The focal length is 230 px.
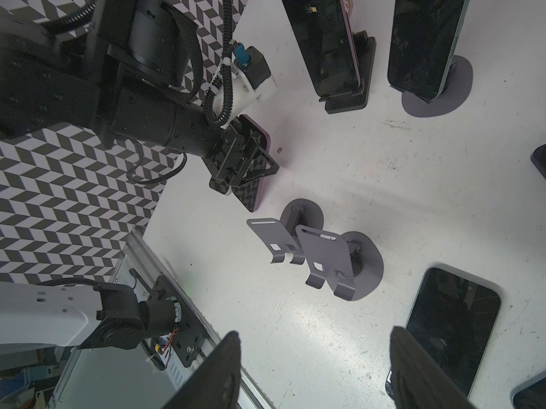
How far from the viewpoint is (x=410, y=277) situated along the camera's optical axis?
246 millimetres

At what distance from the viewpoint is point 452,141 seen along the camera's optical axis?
0.25 m

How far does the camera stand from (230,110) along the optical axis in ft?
0.96

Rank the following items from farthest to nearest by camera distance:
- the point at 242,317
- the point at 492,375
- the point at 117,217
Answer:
the point at 117,217 > the point at 242,317 > the point at 492,375

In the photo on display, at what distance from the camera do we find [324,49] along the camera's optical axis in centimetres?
29.6

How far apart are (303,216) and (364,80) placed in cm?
22.0

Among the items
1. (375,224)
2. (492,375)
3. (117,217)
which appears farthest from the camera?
(117,217)

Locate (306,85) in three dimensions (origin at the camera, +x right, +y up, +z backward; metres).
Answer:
(0.066, 0.205, -0.424)

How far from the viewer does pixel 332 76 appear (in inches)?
12.55

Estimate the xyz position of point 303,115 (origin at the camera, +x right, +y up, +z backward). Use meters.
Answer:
(0.059, 0.150, -0.410)

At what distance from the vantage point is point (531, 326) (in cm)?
17.4

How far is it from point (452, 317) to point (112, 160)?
732mm

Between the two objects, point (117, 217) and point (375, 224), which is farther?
point (117, 217)

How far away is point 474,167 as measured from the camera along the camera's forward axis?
0.762ft

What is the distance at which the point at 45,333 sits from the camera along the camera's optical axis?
1.067 ft

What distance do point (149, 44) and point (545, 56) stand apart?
16.02 inches

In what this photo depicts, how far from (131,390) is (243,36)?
0.80 metres

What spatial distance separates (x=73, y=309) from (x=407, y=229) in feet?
1.48

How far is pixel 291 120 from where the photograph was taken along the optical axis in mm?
424

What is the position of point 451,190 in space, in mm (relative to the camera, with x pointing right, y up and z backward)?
(211, 17, -241)

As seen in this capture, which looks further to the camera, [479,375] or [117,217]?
[117,217]

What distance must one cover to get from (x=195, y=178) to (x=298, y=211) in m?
0.32
